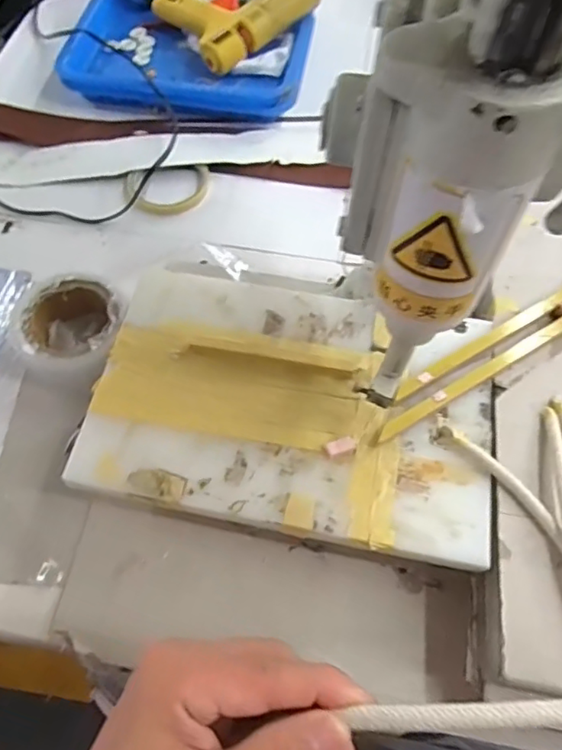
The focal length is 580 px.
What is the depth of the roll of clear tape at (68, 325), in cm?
52.2
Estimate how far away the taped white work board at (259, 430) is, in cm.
44.4
